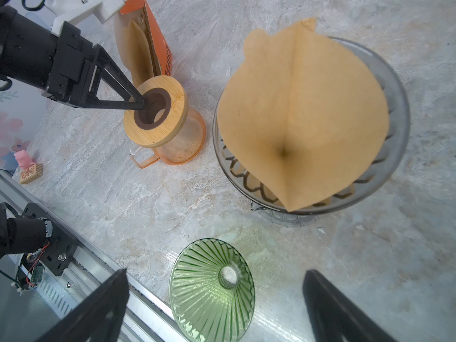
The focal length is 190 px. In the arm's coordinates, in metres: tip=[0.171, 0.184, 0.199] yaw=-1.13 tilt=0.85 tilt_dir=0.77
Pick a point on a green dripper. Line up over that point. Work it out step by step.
Green dripper: pixel (211, 292)
Where the gripper would land: (262, 254)
Error right in the image ≈ -0.065 m
Error up in the image ≈ -0.044 m
Image right, in the arm's axes = (cos(yaw), sin(yaw)) = (cos(-1.13), sin(-1.13)) = (0.427, -0.904)
Image up, in the arm's axes = (-sin(yaw), cos(yaw)) = (0.904, 0.427)
Move = error right * image right + error up * image up = -0.065 * (0.427, -0.904) + (-0.044) * (0.904, 0.427) = (-0.068, 0.040) m
New position = tip + move = (0.171, 0.184) + (-0.068, 0.040) = (0.103, 0.224) m
Length of the move = sqrt((-0.068)^2 + 0.040^2) = 0.079 m
Already lined up (within 0.02 m)? 0.079 >= 0.02, so no
